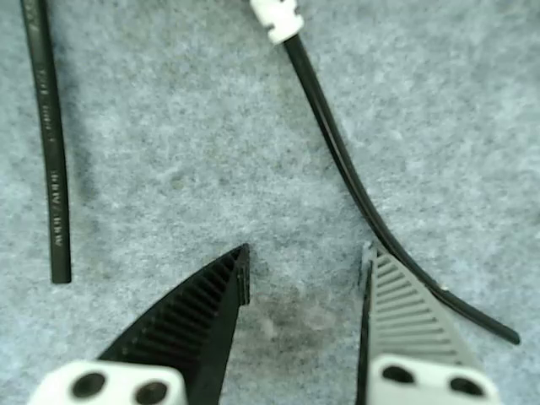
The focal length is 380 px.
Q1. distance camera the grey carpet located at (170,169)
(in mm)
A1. 111 mm from the camera.

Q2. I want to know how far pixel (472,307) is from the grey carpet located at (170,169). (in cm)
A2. About 11.0 cm apart.

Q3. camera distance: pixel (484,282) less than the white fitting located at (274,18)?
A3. no

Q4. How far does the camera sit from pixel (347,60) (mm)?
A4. It's about 97 mm away.

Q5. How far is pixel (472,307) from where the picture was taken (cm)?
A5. That's 13.0 cm.

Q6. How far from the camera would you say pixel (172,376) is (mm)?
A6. 69 mm or so.

